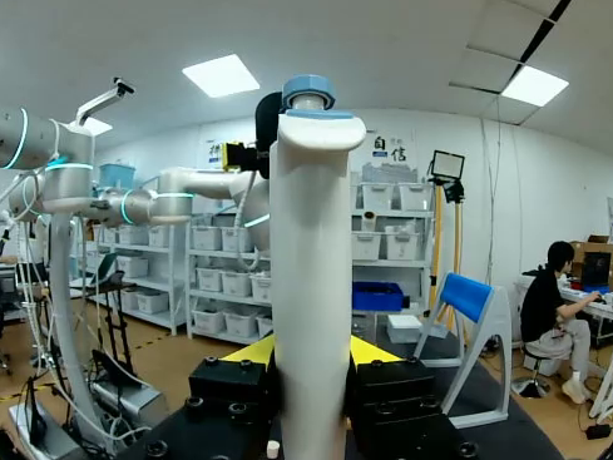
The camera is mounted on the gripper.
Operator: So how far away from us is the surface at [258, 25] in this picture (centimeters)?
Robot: 151.1cm or so.
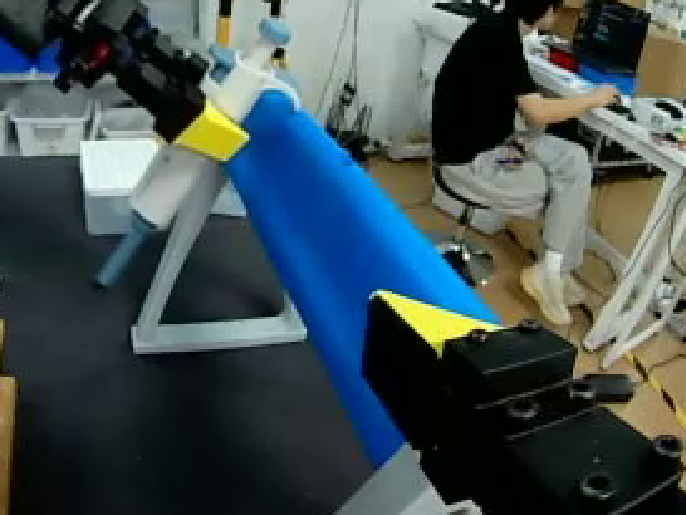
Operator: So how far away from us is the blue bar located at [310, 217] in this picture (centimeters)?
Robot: 25.2cm or so.
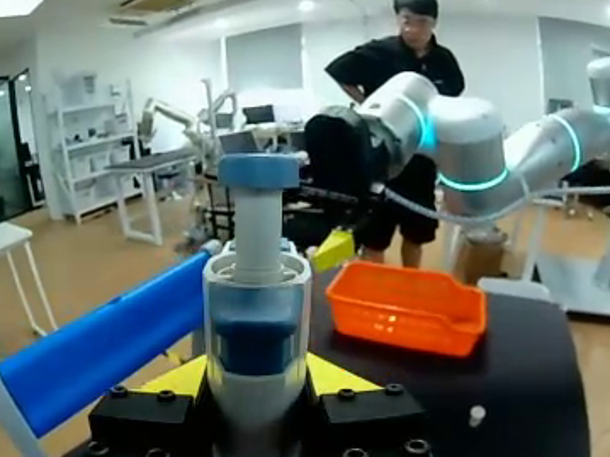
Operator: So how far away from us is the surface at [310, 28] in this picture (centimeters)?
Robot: 518.6cm or so.
